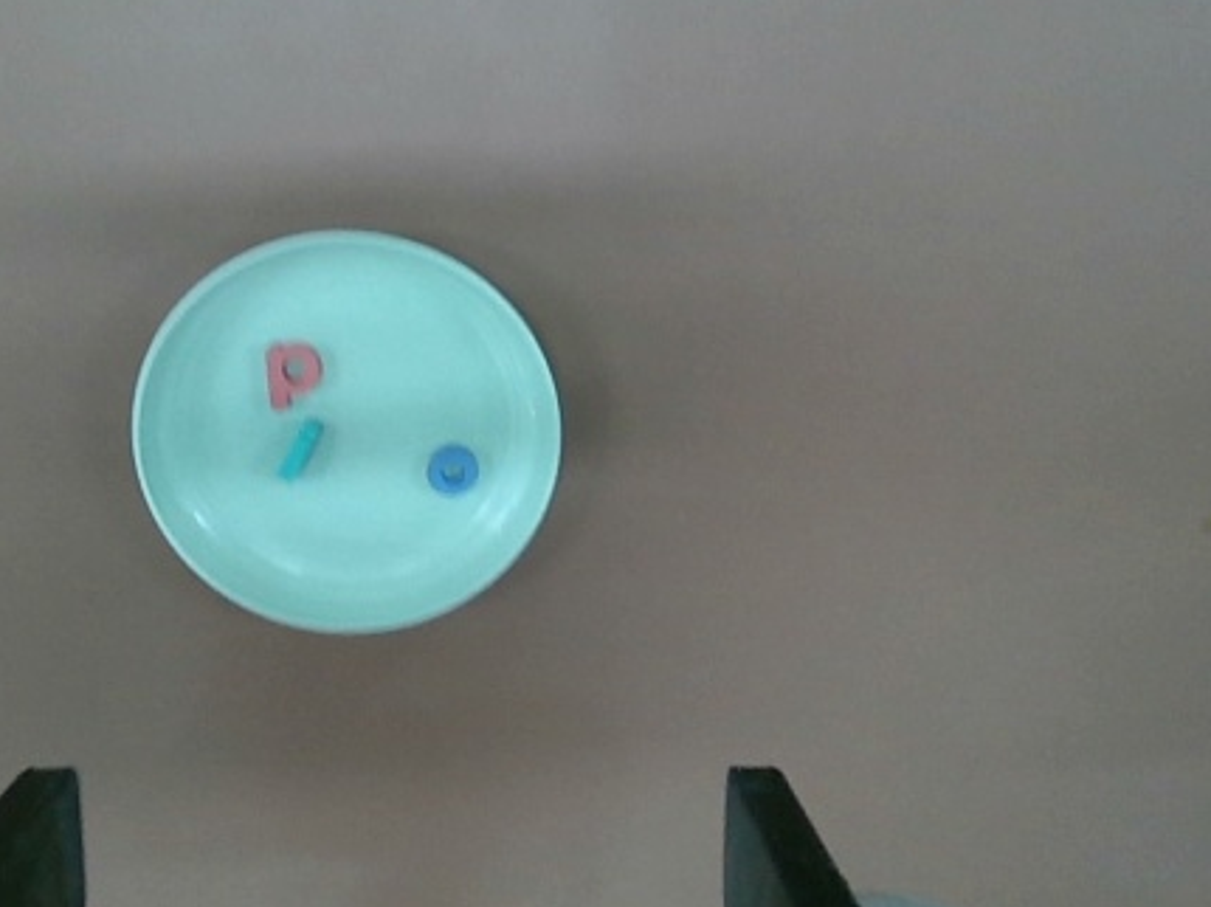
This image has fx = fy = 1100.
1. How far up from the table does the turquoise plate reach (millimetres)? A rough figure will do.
24 millimeters
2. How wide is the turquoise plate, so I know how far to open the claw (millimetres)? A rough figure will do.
197 millimeters
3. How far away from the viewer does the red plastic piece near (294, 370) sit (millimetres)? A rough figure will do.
517 millimeters
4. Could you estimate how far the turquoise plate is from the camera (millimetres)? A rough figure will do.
529 millimeters
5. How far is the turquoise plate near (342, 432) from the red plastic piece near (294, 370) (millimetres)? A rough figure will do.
38 millimeters
